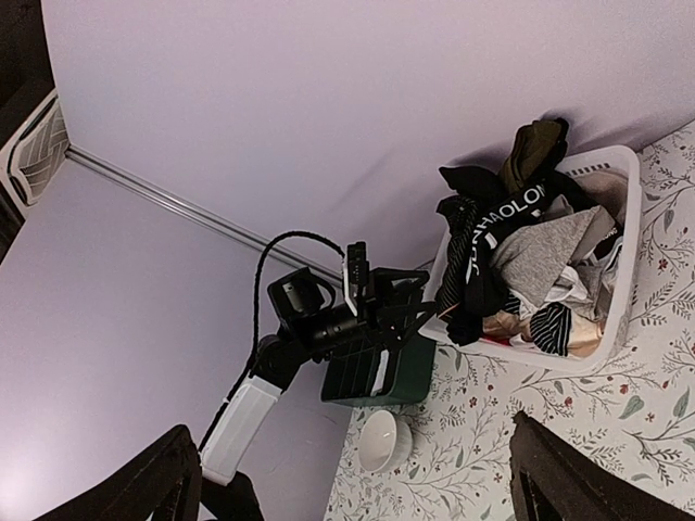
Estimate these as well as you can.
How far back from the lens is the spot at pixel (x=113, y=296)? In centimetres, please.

73.2 centimetres

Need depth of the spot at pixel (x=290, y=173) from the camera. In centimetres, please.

68.5 centimetres

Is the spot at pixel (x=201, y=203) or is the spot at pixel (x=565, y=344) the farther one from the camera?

the spot at pixel (x=201, y=203)

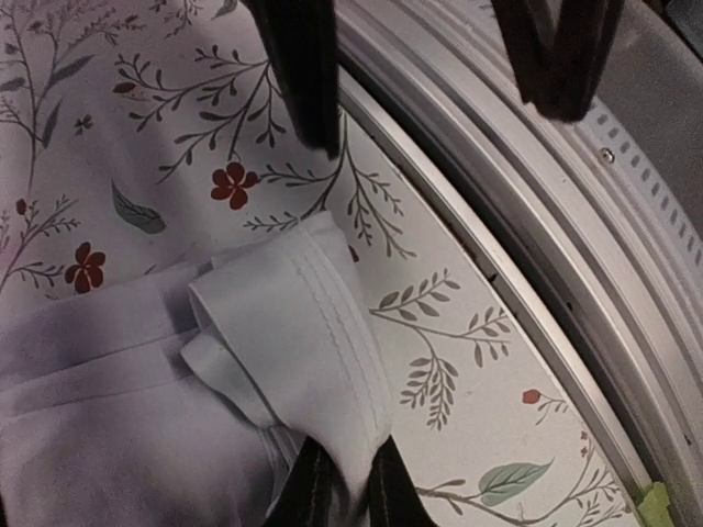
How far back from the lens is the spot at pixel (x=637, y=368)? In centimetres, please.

13.6 centimetres

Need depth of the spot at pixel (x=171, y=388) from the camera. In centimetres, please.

10.2 centimetres

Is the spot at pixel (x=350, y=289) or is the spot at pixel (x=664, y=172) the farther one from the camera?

the spot at pixel (x=664, y=172)

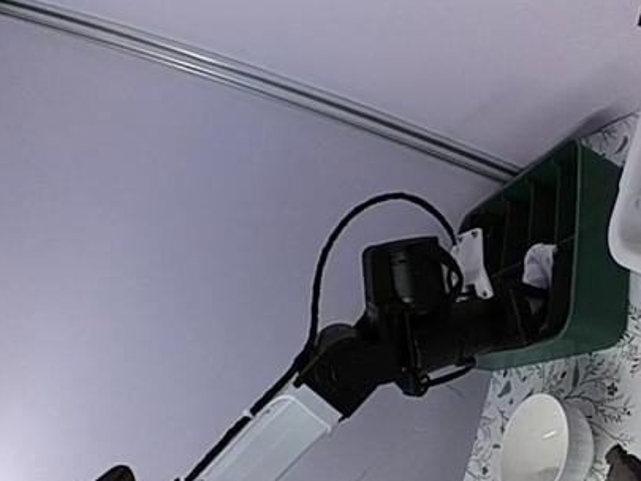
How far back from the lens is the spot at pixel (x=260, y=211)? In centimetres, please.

78.3 centimetres

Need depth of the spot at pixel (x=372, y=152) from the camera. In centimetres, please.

82.7 centimetres

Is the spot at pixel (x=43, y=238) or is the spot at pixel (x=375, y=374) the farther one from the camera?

the spot at pixel (x=43, y=238)

